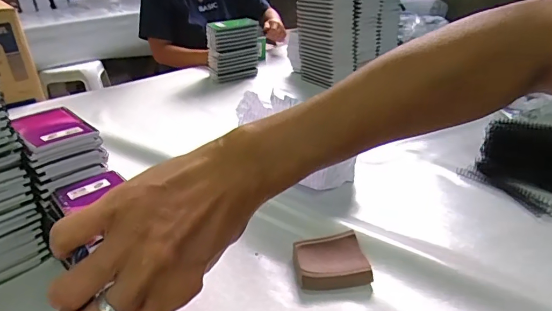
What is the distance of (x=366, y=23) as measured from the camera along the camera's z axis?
1.227 meters

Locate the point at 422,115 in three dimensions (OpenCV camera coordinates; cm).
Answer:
(9.9, -2.7, 29.0)

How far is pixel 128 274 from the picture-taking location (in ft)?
0.705

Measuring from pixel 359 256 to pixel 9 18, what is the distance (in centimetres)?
113.9

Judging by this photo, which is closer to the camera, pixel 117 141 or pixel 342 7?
pixel 117 141

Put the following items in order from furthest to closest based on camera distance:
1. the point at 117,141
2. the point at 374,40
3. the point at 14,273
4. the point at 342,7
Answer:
the point at 374,40 > the point at 342,7 > the point at 117,141 > the point at 14,273

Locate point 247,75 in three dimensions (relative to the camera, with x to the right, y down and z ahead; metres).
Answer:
(-0.093, -0.259, 1.378)

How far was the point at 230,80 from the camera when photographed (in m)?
1.360

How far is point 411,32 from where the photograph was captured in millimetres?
1403

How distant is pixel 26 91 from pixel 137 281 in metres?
1.235

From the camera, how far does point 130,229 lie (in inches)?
8.77

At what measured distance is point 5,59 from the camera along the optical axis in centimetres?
116.3

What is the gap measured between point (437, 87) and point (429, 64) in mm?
16

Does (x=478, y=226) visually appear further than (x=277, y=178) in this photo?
Yes

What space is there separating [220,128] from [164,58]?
28.88 inches

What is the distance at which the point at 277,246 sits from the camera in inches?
23.96

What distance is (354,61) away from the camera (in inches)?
49.28

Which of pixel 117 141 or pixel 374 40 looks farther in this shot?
pixel 374 40

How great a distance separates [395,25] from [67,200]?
1143 millimetres

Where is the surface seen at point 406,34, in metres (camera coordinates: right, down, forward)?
(0.431, -0.400, 1.414)

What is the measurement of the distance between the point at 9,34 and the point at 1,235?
2.683 ft

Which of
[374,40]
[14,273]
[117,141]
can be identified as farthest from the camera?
[374,40]

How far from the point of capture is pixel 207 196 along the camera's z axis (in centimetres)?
24.2
